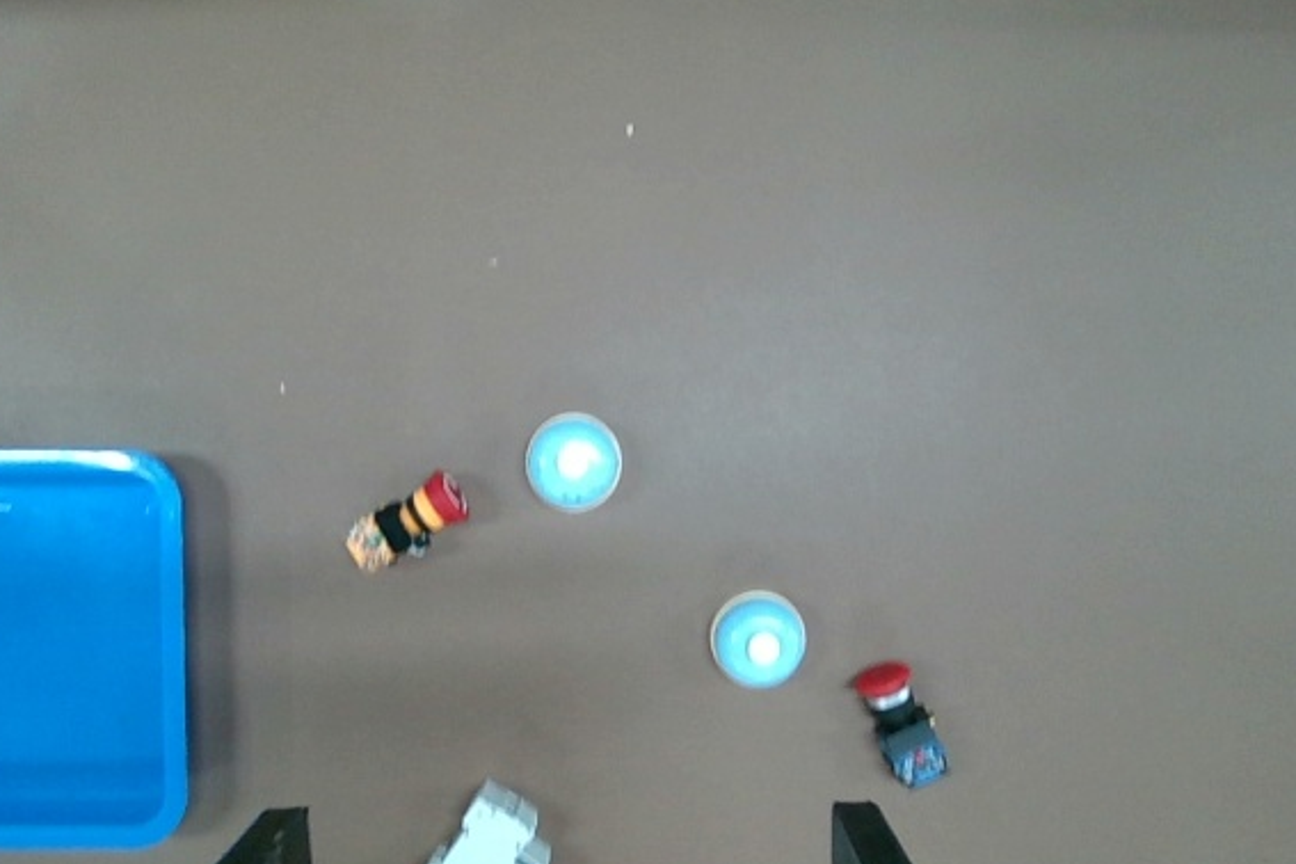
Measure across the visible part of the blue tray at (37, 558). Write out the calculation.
Real size: about 26.3 cm
Edges: (40, 451), (40, 846)
Size in the image = 846 - 451 = 395 px
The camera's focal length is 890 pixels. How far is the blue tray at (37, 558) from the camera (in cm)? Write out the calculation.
Depth = focal length * real size / size in the image = 890 * 26.3 / 395 = 59.3 cm
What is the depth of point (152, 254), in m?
0.598
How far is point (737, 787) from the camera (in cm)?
61.1
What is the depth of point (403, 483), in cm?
60.4
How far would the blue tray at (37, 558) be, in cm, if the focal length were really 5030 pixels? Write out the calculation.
Depth = focal length * real size / size in the image = 5030 * 26.3 / 395 = 334.9 cm
